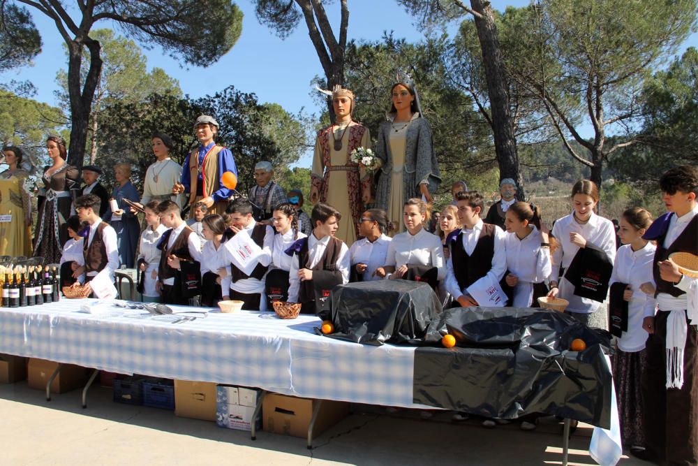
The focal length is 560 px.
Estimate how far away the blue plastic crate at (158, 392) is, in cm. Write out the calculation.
Edges: (142, 394), (174, 394)
Real size ≈ 21.7 cm
Size in pixels = 174 − 142 = 32 px
Distance = focal length × real size / size in pixels = 560 × 21.7 / 32 = 379.8 cm
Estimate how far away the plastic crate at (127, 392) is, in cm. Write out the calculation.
Edges: (112, 390), (142, 390)
Real size ≈ 20.7 cm
Size in pixels = 142 − 112 = 30 px
Distance = focal length × real size / size in pixels = 560 × 20.7 / 30 = 386.4 cm
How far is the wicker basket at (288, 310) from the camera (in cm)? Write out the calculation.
Edges: (272, 306), (300, 308)
Real size ≈ 18.2 cm
Size in pixels = √((300 − 272)² + (308 − 306)²) = 28 px
Distance = focal length × real size / size in pixels = 560 × 18.2 / 28 = 364.0 cm
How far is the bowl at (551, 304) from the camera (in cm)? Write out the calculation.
Edges: (537, 300), (567, 305)
Real size ≈ 17.1 cm
Size in pixels = √((567 − 537)² + (305 − 300)²) = 30 px
Distance = focal length × real size / size in pixels = 560 × 17.1 / 30 = 319.2 cm
